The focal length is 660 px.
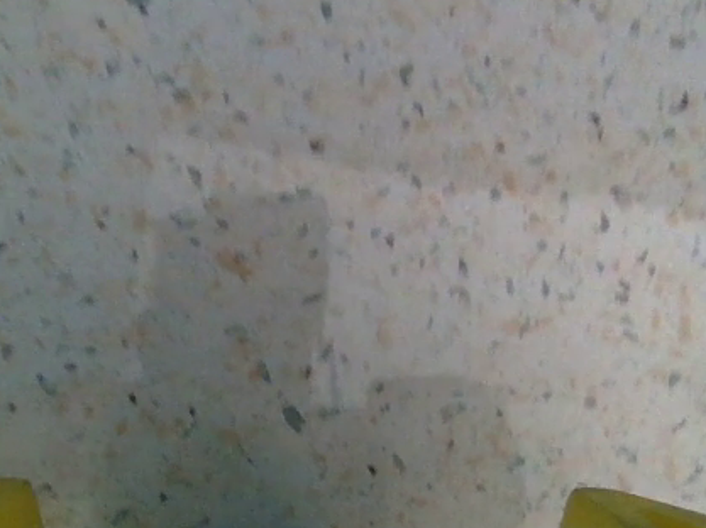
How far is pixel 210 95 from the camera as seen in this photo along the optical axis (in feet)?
0.36

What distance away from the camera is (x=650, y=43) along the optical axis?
0.399ft

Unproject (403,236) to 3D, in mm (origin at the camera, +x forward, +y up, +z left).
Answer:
(114, 5, -8)

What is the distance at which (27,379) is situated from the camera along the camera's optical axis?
10.4 centimetres

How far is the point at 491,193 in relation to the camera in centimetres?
11.7

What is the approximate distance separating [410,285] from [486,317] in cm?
1.5

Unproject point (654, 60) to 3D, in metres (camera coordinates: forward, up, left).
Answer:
(0.122, 0.036, -0.053)

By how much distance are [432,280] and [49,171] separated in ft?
0.22

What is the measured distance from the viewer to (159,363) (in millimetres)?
108

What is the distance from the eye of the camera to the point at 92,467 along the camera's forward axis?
0.347 ft

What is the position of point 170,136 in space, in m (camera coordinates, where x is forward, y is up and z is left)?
(0.108, 0.021, 0.031)

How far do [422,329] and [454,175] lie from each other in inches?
1.06

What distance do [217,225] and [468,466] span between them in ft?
0.20

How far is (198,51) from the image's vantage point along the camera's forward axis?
109 mm

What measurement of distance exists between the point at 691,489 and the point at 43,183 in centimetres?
12.6

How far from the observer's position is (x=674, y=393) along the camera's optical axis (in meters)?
0.12

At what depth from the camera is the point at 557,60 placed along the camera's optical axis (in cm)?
11.9
